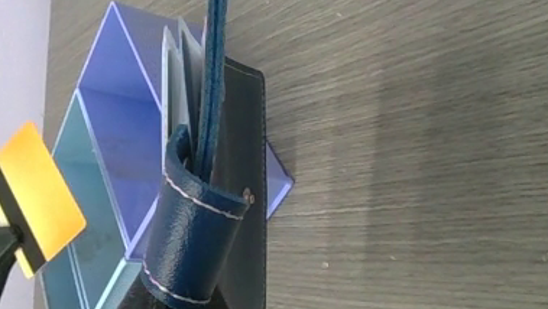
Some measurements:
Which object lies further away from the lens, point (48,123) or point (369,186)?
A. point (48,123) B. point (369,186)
A
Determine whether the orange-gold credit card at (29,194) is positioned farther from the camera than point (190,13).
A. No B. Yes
A
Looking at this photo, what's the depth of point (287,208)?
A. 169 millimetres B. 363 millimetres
B
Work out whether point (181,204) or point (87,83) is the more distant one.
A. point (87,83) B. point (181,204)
A
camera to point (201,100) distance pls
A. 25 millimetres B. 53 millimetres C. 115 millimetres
C
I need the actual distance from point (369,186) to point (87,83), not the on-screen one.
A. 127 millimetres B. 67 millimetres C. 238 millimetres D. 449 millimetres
C
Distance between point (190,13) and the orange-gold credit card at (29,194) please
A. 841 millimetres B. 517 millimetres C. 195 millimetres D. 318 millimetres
C
